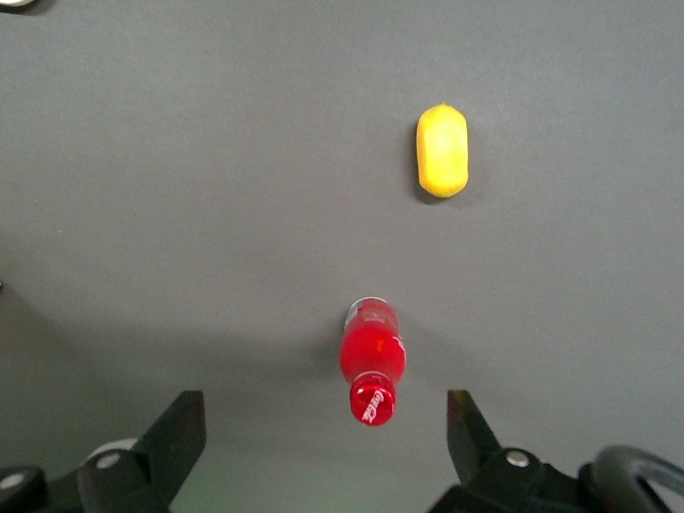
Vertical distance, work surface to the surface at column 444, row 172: 4.1 cm
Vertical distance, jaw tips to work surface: 27.0 cm
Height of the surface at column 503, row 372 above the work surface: 0.0 cm
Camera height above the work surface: 41.8 cm
